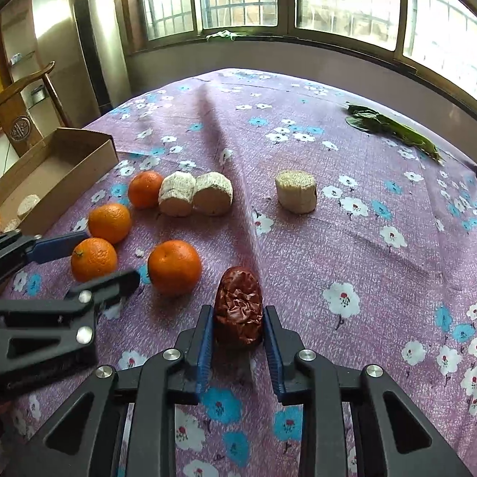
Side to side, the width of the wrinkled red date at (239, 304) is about 25 millimeters.
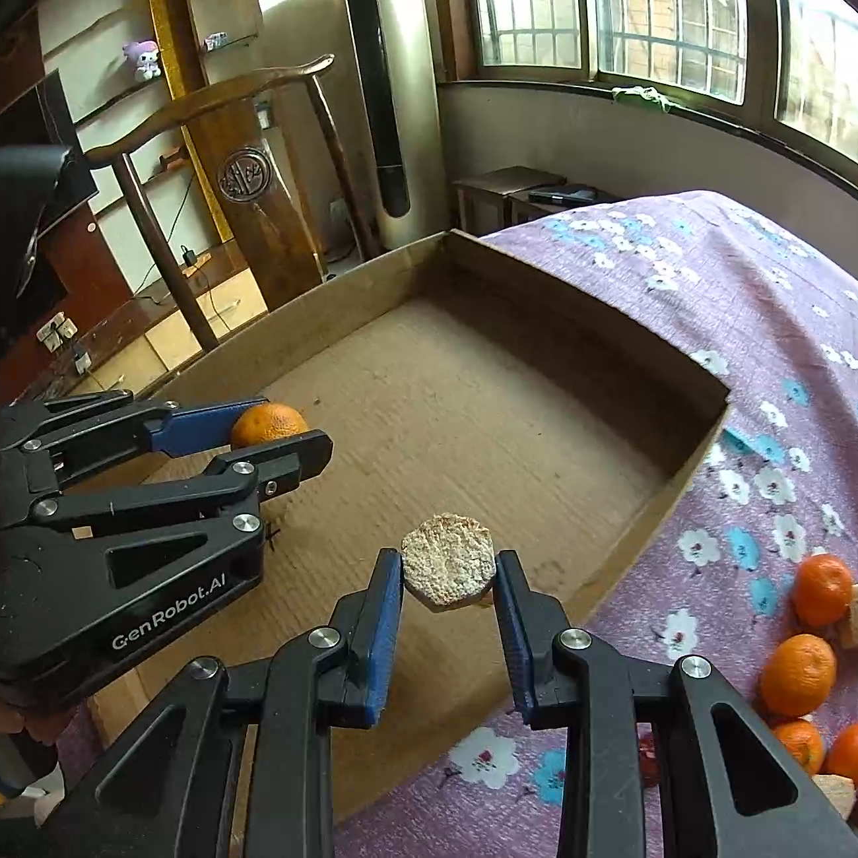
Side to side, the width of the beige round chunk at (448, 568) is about 27 millimeters.
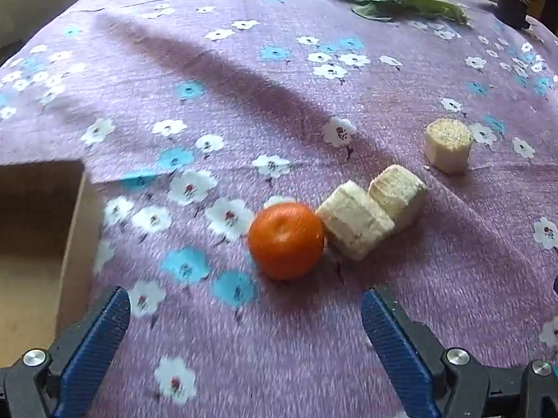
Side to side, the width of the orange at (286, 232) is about 34 millimeters.
